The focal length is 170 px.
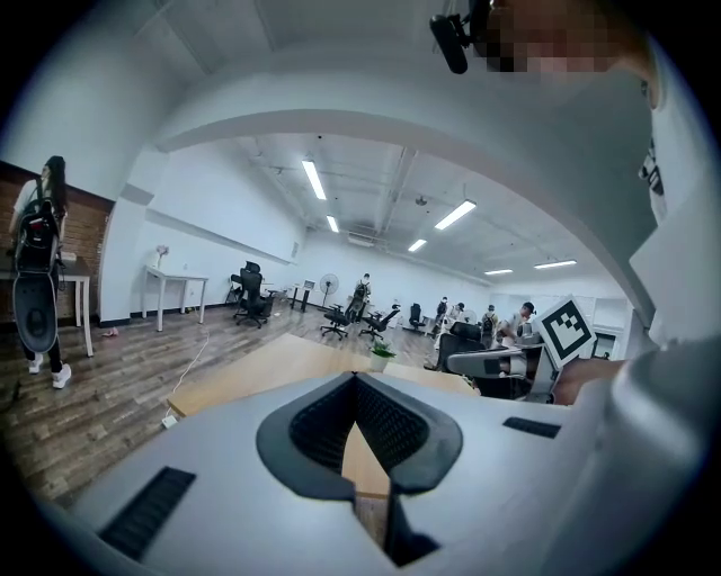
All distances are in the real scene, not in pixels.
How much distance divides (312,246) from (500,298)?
7.457 m

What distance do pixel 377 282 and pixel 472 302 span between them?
3.773 metres

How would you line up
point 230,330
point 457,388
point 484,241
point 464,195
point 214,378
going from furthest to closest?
point 484,241
point 464,195
point 230,330
point 457,388
point 214,378

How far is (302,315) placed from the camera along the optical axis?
4650 mm

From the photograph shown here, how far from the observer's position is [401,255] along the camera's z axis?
606.2cm

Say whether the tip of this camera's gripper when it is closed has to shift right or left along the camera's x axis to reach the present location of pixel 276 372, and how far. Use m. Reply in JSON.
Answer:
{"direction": "left", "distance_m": 0.329}

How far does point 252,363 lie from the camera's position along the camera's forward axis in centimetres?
58.9

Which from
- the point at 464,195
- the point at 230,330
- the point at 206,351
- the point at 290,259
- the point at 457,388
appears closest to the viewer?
the point at 457,388

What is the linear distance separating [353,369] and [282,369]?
34.0cm

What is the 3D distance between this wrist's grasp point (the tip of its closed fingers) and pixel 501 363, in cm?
17.0

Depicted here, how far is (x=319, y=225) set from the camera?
6.037 metres

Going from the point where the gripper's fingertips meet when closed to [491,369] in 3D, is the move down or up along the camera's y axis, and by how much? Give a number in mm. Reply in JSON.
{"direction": "down", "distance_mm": 45}

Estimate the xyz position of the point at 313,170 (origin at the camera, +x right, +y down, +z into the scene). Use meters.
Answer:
(-0.715, -1.894, 2.379)

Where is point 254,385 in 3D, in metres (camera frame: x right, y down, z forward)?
(-0.352, 0.333, 0.475)

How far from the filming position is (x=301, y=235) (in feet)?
19.963

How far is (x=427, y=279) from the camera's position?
5995 millimetres

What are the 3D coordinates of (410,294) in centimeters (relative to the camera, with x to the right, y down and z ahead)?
(191.0, 25.2, 601.1)

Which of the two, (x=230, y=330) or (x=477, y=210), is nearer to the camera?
(x=230, y=330)

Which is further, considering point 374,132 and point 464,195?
point 464,195

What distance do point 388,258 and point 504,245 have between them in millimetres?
3949

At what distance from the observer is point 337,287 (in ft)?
20.328

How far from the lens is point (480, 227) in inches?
153.75

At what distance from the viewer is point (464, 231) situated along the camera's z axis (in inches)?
171.99

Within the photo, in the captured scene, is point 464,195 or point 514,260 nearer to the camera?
point 464,195

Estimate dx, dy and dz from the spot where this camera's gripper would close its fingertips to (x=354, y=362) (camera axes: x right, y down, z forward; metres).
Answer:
(-0.029, 0.357, 0.763)

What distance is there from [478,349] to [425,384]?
1.206 meters

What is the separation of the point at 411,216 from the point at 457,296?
352.5 centimetres
